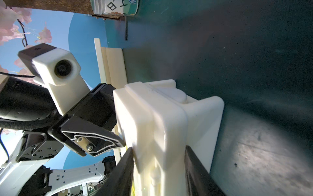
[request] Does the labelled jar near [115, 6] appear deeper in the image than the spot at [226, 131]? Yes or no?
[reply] yes
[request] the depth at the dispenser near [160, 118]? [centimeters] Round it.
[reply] approx. 8 cm
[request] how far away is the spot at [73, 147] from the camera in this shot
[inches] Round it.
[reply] approx. 6 in
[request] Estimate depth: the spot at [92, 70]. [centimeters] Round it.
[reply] approx. 72 cm
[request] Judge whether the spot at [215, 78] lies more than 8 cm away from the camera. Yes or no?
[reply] yes
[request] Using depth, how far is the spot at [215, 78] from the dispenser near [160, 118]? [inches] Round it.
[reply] approx. 3 in
